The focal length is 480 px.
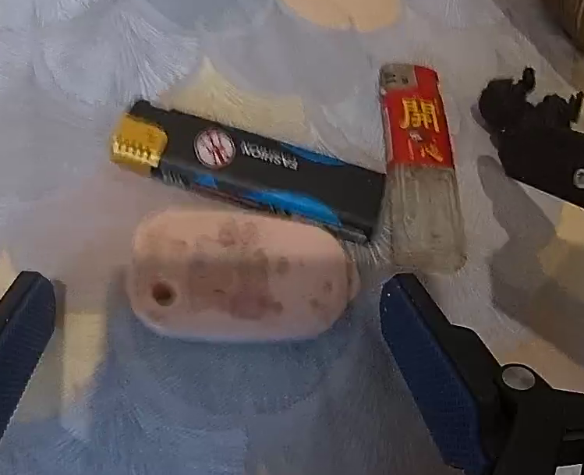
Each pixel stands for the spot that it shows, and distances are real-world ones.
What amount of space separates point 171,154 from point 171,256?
0.032 meters

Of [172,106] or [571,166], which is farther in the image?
[172,106]

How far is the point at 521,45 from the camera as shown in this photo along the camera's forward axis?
0.199 metres

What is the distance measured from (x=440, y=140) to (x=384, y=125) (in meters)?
0.020

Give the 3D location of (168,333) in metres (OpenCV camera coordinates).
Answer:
(-0.029, 0.024, 0.113)

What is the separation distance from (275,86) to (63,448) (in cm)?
13.1

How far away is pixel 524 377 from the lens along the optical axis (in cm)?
8.1

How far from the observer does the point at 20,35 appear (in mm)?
141

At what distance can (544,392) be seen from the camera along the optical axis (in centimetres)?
7.7

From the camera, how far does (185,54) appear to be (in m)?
0.157

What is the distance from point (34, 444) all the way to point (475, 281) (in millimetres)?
129

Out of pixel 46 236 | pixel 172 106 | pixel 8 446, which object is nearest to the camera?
pixel 8 446

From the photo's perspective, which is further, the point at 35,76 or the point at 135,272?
the point at 35,76

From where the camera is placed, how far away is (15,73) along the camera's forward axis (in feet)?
0.451

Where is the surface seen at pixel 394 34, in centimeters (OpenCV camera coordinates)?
(4.5, -8.2, 18.5)

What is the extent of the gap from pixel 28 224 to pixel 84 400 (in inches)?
2.08

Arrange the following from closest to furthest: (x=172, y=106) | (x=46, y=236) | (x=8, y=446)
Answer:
(x=8, y=446)
(x=46, y=236)
(x=172, y=106)

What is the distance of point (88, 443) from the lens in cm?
10.2

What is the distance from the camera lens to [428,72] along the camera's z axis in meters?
0.164

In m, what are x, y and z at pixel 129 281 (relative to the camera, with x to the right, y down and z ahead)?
(-0.039, 0.011, 0.113)

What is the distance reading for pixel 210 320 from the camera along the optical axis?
11.3 centimetres

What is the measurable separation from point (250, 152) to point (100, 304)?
5.9cm

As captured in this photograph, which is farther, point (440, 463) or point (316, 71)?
point (316, 71)
